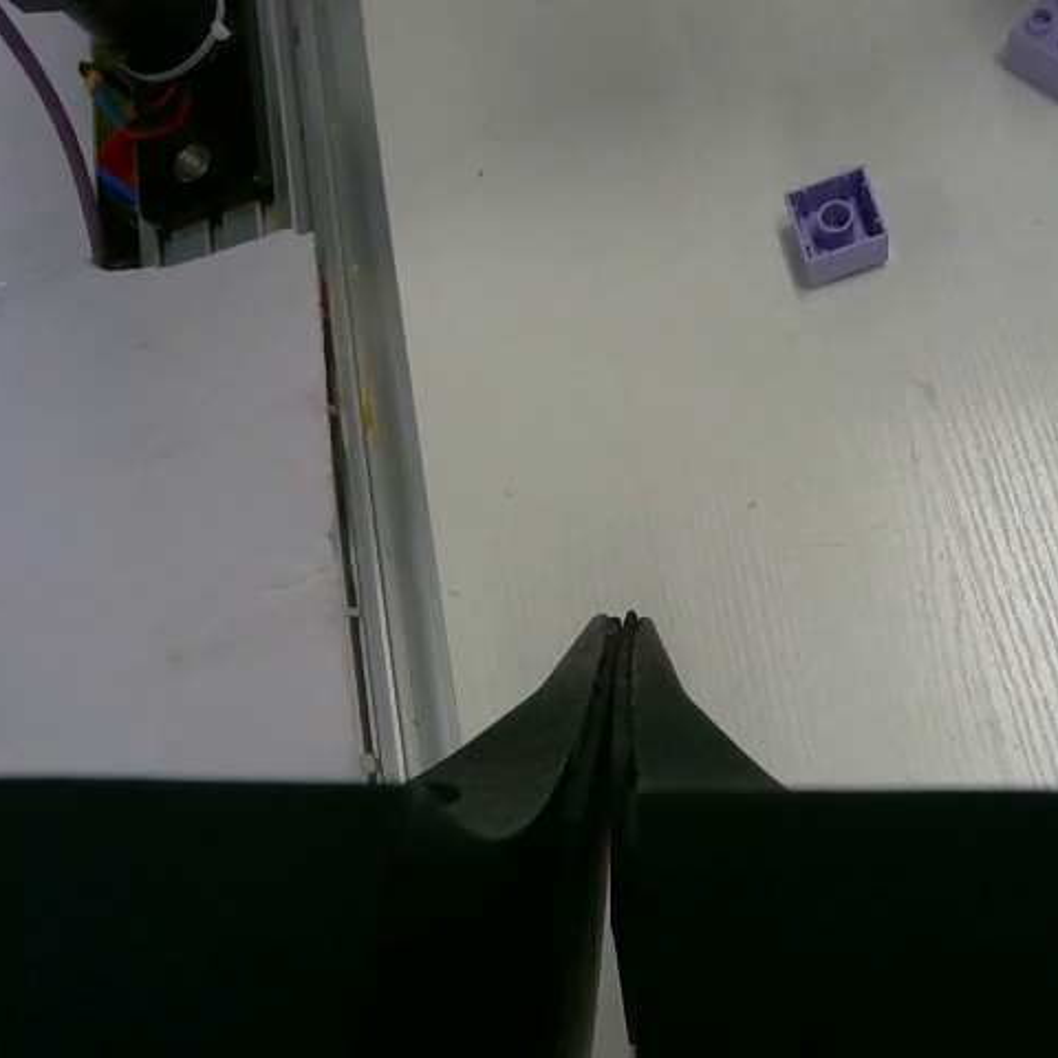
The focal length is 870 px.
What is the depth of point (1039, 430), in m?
0.31
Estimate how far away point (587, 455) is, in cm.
35.4
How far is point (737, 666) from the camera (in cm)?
32.3
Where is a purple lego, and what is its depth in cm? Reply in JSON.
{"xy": [843, 236], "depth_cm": 32.7}
